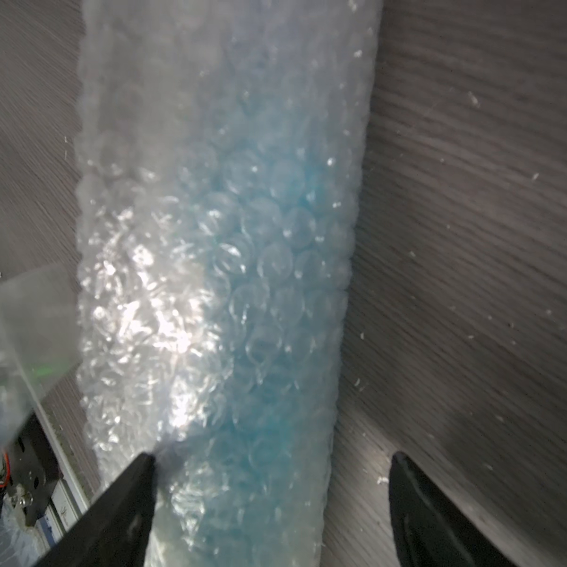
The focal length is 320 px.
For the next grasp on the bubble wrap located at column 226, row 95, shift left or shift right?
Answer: Left
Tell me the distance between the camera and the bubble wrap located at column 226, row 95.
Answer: About 6.9 cm
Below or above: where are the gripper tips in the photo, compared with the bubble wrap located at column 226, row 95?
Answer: Below
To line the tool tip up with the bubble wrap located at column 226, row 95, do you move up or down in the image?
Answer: Up
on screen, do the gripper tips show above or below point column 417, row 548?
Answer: Above
